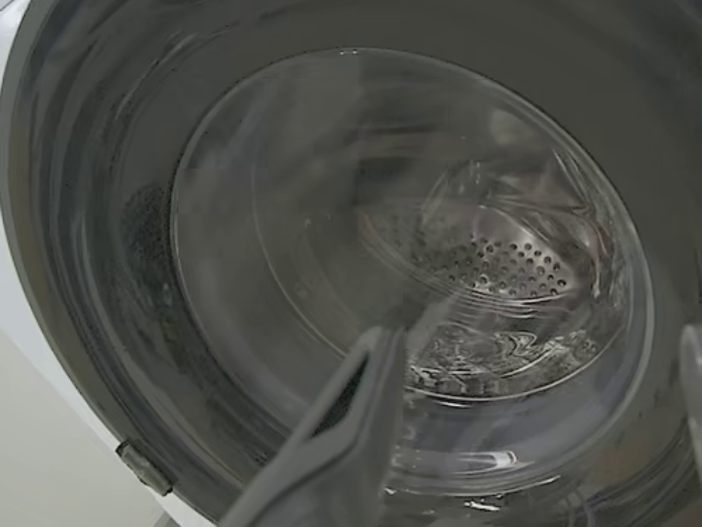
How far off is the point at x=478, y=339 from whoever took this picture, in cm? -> 47.5 centimeters
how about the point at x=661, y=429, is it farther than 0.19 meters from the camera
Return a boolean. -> true
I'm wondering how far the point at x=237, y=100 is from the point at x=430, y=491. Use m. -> 0.290 meters
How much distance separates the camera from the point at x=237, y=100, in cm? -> 41.3 centimeters
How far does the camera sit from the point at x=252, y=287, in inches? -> 19.7 inches
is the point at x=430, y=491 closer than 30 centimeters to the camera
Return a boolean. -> false
